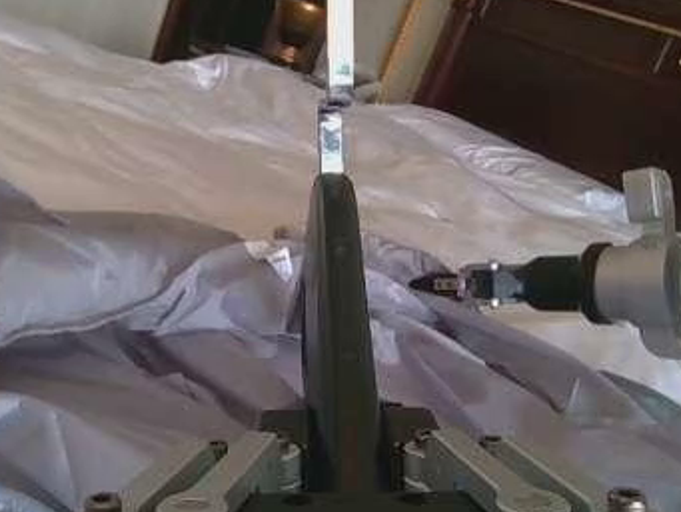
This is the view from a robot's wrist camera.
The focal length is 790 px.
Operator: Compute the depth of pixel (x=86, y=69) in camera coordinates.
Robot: 135.5 cm
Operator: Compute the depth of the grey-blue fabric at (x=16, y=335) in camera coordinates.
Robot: 34.2 cm
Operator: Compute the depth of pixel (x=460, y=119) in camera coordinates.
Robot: 256.4 cm
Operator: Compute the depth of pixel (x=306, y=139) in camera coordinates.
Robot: 154.5 cm
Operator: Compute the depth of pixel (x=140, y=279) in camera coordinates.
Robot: 43.3 cm
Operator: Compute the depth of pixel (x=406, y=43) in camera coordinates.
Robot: 279.4 cm
